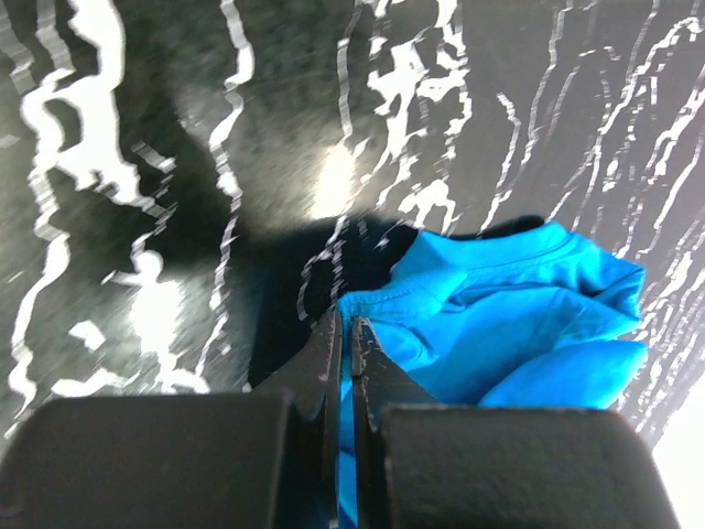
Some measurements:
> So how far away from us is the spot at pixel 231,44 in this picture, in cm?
It's 12.5 centimeters away.
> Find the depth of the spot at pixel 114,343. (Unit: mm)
Roughly 146 millimeters.
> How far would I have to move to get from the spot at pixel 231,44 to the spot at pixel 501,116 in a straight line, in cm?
I get 12.0 centimeters.
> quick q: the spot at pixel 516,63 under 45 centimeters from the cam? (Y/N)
Y
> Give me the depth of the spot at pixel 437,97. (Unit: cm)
16.8 centimeters from the camera.
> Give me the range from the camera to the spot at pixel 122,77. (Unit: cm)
It's about 11.5 centimeters away.
